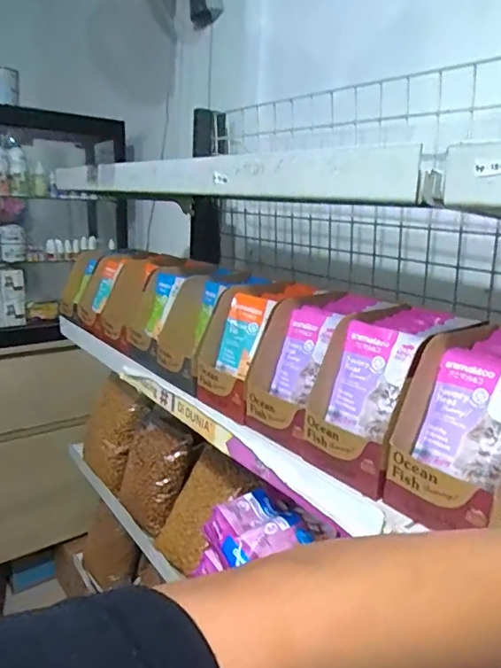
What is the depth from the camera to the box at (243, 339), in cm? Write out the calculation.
Edges: (295, 282), (220, 413)
Physical size across the view ≈ 20.9 cm
Apparent size = sqrt((295 - 220)^2 + (413 - 282)^2) = 151 px
Focal length ≈ 500 px
Depth = focal length * physical size / apparent size = 500 * 20.9 / 151 = 69.2 cm
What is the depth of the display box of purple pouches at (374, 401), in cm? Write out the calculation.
Edges: (424, 308), (326, 472)
Physical size across the view ≈ 21.0 cm
Apparent size = sqrt((424 - 326)^2 + (472 - 308)^2) = 191 px
Depth = focal length * physical size / apparent size = 500 * 21.0 / 191 = 55.0 cm
